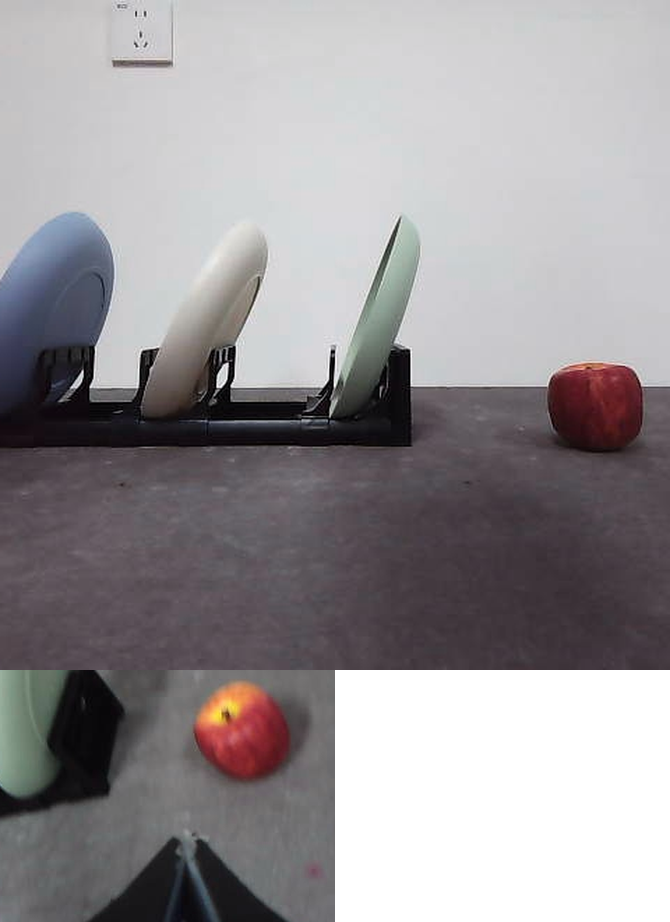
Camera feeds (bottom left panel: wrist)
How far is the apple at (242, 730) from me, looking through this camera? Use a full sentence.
In this image, the depth of the apple at (242, 730) is roughly 14.8 in.

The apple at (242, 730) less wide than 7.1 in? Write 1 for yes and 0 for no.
1

